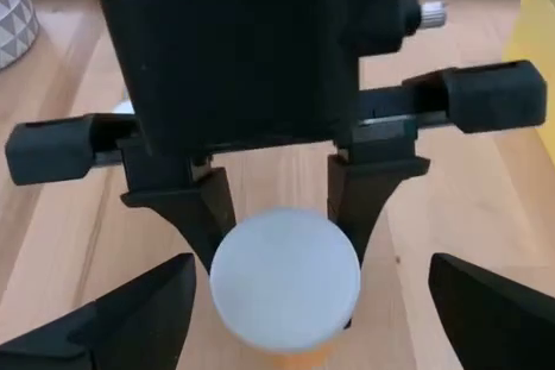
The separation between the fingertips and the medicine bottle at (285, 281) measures 1 cm.
